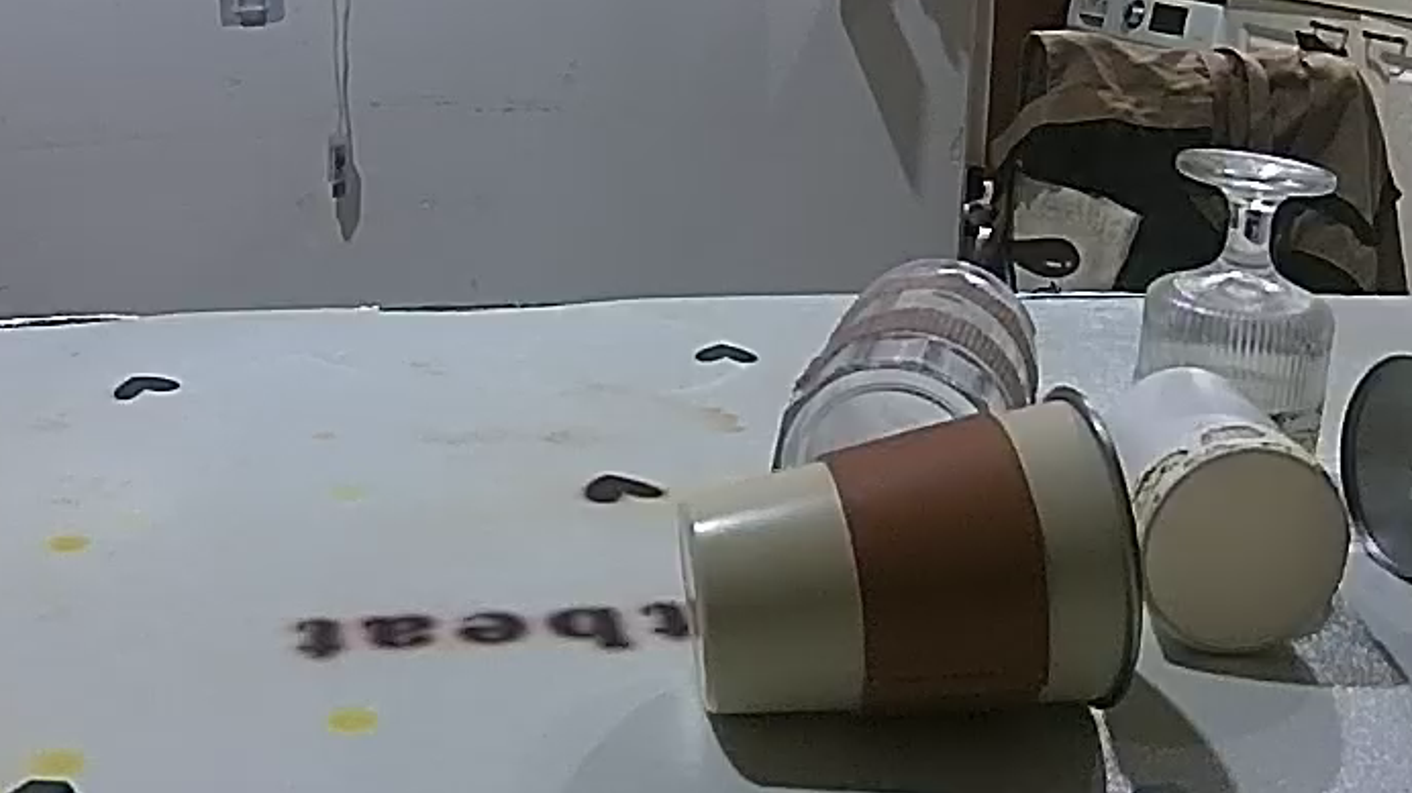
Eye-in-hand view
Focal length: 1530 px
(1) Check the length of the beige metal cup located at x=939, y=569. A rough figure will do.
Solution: 11 cm
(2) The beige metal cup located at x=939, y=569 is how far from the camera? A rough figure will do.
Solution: 35 cm
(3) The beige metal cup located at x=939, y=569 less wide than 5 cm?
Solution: no
